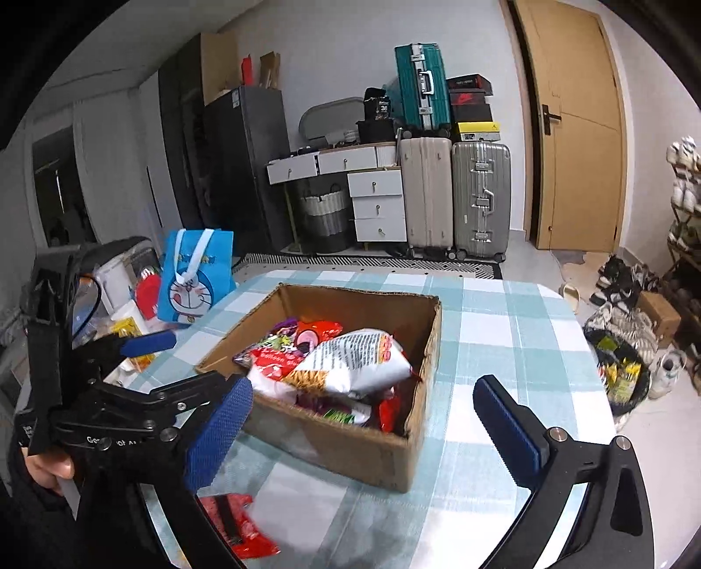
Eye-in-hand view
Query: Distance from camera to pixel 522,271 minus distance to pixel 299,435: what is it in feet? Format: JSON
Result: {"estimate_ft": 4.9}
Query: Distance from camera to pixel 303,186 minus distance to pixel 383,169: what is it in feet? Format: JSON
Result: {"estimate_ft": 1.4}
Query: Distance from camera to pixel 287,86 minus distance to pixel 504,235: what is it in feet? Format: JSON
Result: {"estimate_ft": 1.0}
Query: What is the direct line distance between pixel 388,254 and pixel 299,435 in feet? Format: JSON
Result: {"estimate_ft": 6.4}
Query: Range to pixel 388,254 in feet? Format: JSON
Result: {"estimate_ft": 6.7}
